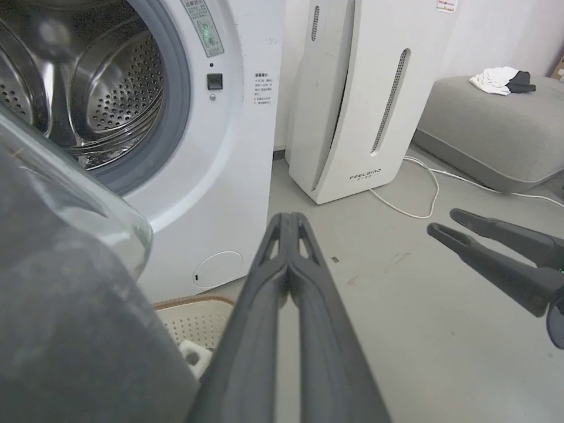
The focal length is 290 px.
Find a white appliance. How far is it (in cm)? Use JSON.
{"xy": [377, 40], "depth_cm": 65.5}
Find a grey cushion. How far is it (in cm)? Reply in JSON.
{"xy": [513, 137], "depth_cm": 96.6}
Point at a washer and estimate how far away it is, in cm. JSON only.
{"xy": [40, 54], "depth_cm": 55.6}
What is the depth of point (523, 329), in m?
0.678
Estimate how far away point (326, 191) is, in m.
0.942
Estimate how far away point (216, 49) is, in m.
0.380
